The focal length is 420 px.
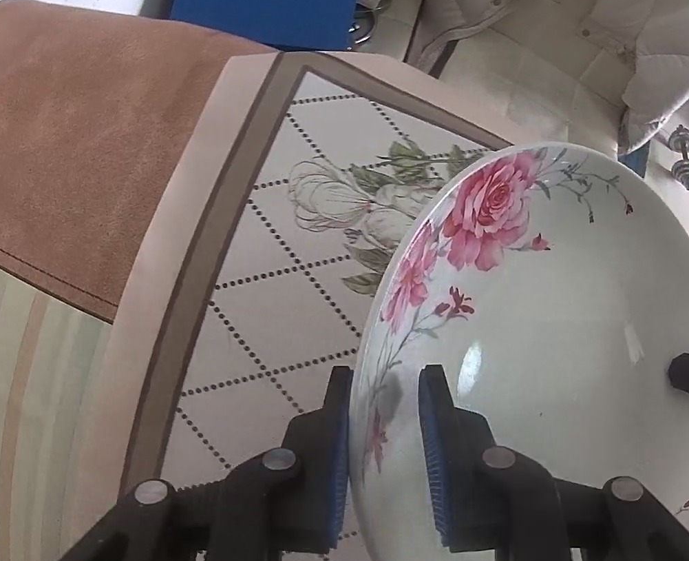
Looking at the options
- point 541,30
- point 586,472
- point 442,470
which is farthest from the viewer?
point 541,30

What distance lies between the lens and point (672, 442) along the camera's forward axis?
0.147 metres

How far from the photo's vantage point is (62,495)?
20.8 cm

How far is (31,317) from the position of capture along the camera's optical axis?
226 mm

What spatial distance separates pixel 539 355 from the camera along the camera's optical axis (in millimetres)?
163

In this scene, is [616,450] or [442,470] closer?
[442,470]

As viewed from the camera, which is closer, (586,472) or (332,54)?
(586,472)

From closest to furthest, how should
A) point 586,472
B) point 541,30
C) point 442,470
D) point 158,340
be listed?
point 442,470
point 586,472
point 158,340
point 541,30

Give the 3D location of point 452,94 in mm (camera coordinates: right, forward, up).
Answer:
(85, 308, 150)

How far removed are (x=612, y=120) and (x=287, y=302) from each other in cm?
85.2

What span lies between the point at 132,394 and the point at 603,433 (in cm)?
26.0

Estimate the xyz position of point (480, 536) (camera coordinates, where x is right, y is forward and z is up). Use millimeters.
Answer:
(23, 63, -46)

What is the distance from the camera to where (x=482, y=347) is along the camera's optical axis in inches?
6.17

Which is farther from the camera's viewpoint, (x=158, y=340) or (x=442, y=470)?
(x=158, y=340)

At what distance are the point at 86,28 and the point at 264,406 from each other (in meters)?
0.335

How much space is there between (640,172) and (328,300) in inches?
54.83

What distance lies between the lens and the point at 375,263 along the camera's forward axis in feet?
0.891

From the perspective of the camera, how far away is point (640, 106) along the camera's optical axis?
0.653 metres

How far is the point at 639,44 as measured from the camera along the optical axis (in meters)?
0.567

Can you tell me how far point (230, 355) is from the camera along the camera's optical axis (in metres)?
0.246

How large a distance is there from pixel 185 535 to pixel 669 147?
2000mm

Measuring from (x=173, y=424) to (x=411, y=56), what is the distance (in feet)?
2.434

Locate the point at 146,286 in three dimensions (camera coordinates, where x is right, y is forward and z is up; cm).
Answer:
(-12.3, 24.3, -0.4)
